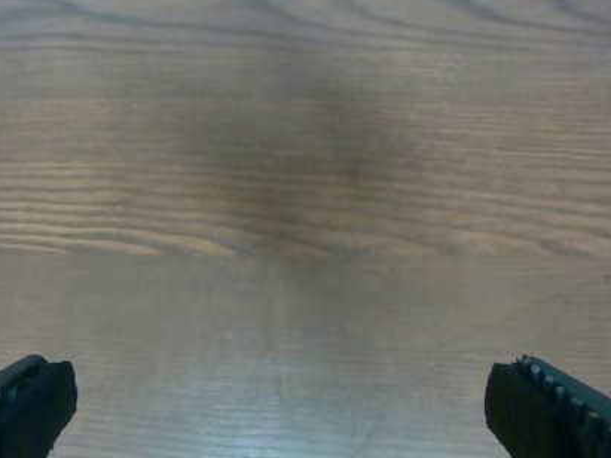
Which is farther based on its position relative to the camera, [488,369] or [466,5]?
[466,5]

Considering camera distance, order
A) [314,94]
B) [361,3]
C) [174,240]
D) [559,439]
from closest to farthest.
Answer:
[559,439], [174,240], [314,94], [361,3]

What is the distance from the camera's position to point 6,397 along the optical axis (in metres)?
0.075

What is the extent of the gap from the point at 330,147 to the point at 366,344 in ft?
0.536

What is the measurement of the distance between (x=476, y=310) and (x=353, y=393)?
11.3 centimetres

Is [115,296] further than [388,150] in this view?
No

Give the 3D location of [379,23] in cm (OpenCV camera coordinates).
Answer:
(6.9, -19.2, 44.8)

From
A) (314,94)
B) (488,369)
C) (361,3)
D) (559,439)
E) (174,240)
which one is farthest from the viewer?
(361,3)

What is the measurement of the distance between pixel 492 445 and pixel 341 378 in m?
0.115

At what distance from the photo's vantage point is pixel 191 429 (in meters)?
0.350

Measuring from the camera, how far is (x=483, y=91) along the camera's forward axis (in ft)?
1.406

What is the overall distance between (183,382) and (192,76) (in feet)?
0.866

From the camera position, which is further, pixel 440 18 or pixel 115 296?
pixel 440 18

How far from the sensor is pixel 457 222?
1.295ft

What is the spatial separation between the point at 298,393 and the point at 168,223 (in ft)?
0.550

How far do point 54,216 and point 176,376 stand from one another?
0.169 metres

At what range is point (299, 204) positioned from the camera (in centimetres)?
39.8

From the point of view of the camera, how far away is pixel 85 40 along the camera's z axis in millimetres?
443

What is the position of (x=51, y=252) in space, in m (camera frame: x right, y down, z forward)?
(-0.208, 0.019, 0.385)

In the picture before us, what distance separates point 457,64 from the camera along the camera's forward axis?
0.436m

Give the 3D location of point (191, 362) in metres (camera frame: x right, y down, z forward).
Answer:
(-0.087, 0.100, 0.362)

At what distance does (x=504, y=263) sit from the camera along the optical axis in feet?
1.266

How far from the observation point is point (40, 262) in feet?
1.254
